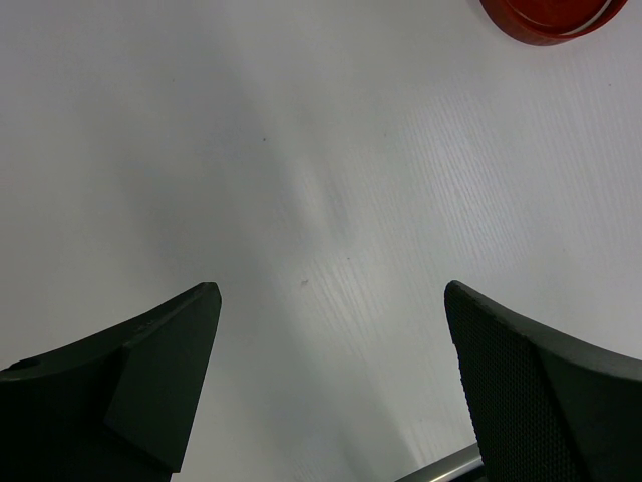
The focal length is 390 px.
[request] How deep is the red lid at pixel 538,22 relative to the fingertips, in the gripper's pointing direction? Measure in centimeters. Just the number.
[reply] 21.5
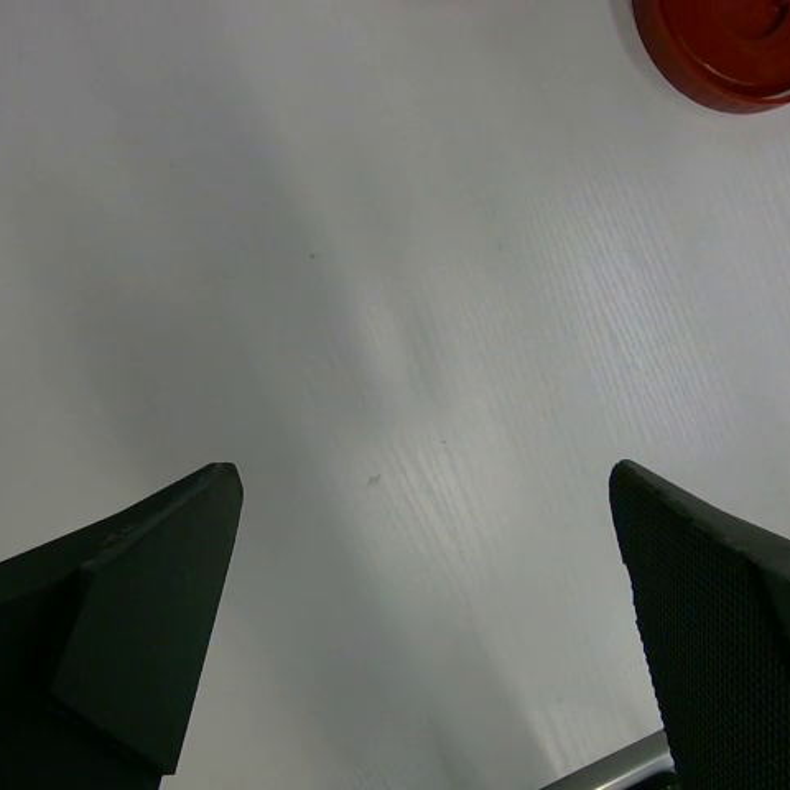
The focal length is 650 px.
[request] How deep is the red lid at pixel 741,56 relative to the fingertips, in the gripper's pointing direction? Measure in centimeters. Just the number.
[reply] 22.9
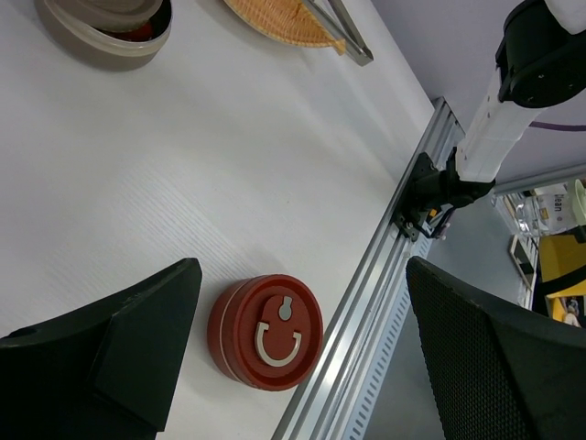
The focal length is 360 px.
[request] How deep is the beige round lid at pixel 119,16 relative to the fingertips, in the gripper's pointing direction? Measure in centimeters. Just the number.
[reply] 25.7
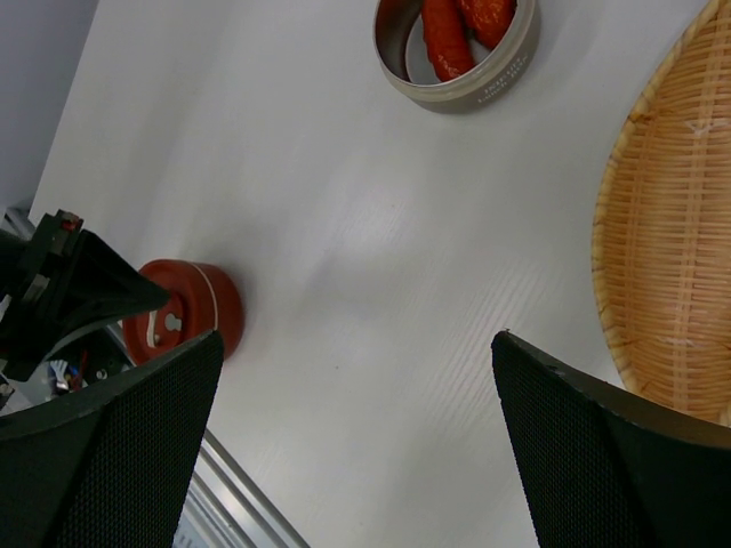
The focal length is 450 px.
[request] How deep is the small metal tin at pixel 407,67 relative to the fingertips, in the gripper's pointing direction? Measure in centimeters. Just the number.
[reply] 28.8
